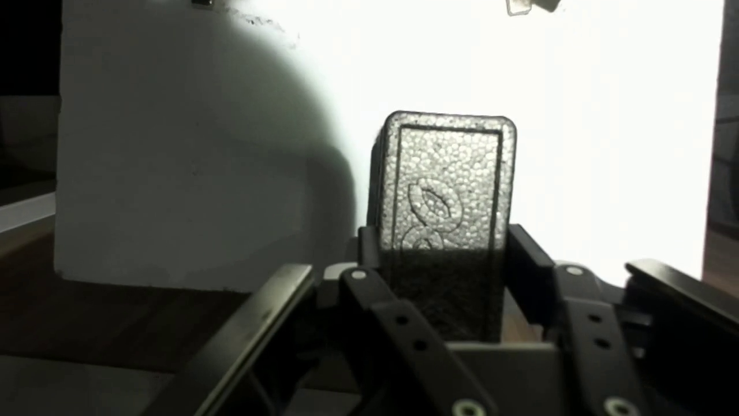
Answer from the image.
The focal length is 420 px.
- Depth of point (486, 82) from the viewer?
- Roughly 0.189 m.
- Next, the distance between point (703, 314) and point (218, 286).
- My estimate is 0.183 m.
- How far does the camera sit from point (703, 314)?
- Close to 0.105 m.
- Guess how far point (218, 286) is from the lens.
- 0.202 m.
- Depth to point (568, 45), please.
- Roughly 0.184 m from the viewpoint.
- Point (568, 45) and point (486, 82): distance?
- 0.037 m or so.
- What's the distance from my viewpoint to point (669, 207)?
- It's 0.179 m away.
